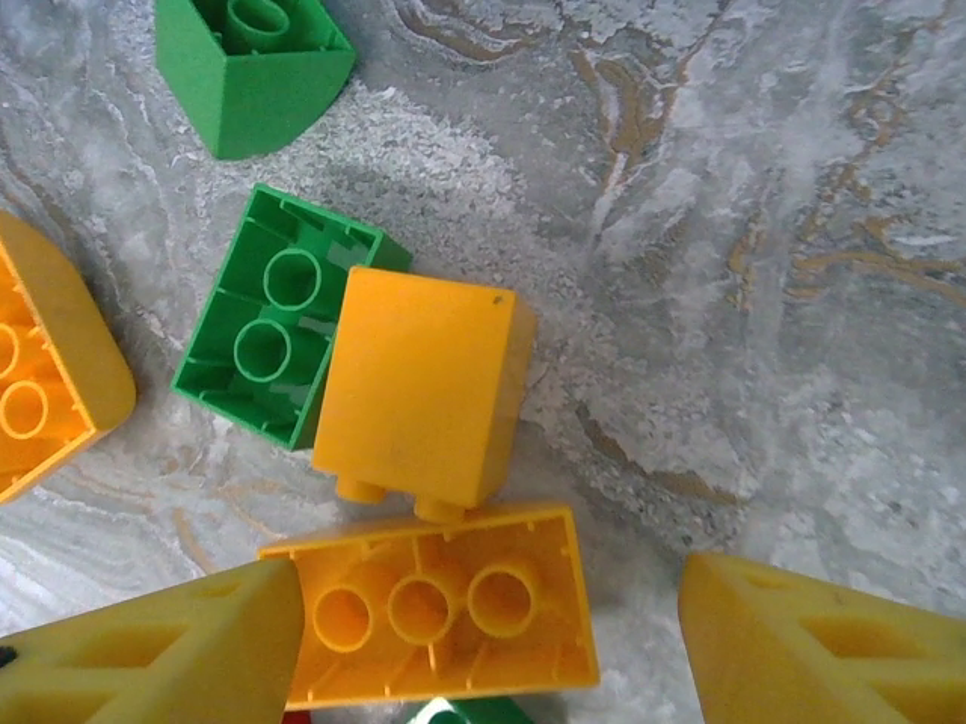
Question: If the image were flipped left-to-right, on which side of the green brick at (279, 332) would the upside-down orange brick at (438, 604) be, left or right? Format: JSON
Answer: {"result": "left"}

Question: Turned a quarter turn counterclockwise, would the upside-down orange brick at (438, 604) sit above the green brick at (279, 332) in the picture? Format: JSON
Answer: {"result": "yes"}

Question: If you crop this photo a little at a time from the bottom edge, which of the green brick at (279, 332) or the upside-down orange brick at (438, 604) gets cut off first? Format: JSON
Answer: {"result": "the upside-down orange brick"}

